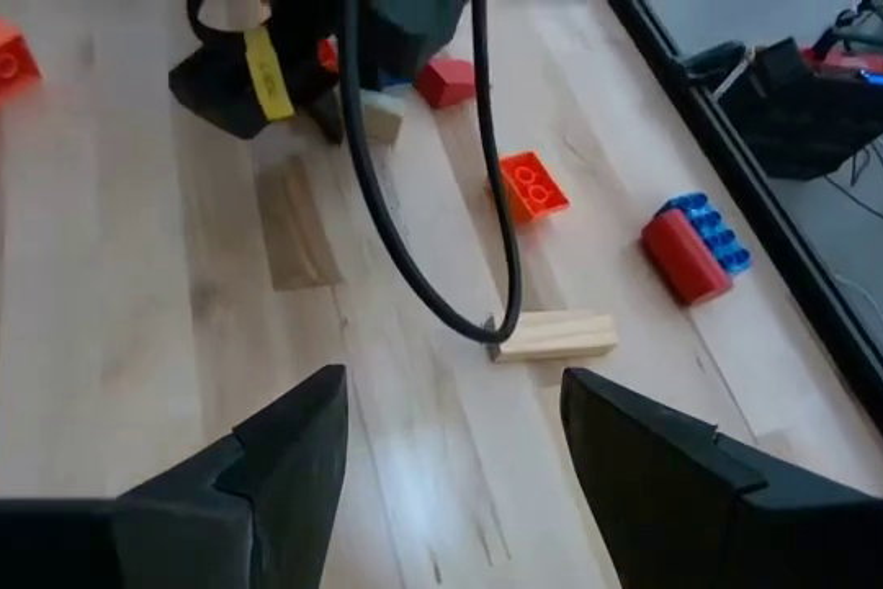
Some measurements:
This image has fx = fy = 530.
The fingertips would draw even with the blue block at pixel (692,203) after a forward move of 10.6 in.
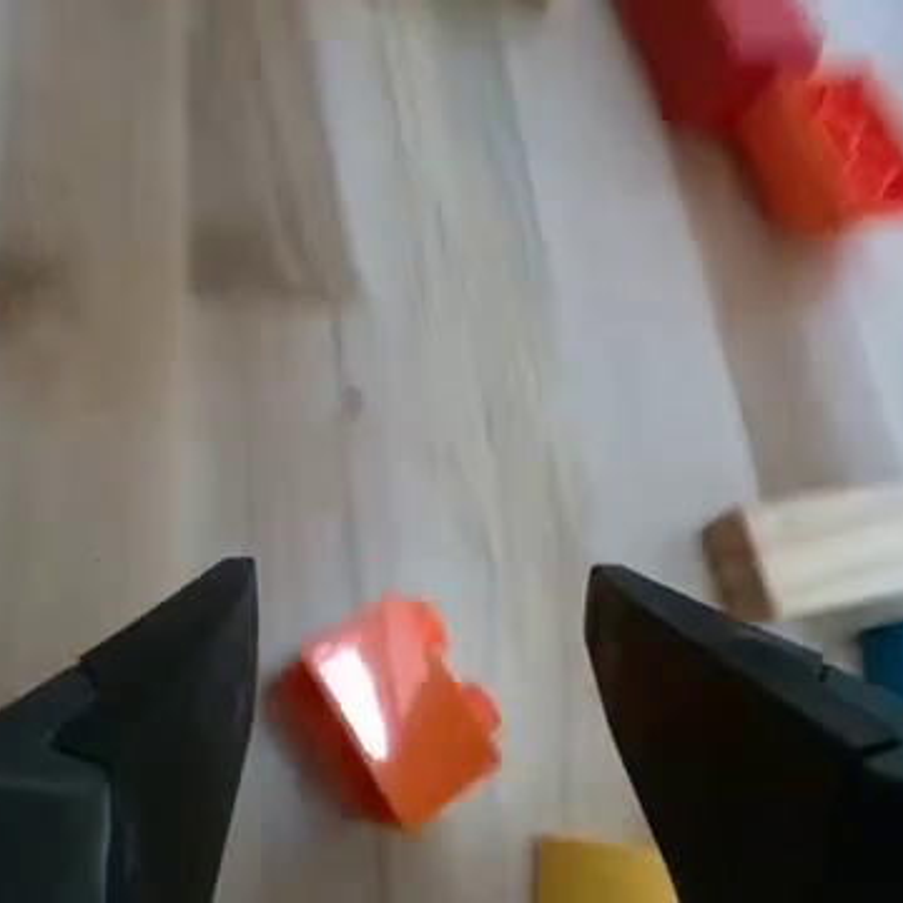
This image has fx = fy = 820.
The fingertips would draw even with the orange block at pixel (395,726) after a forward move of 0.7 in.
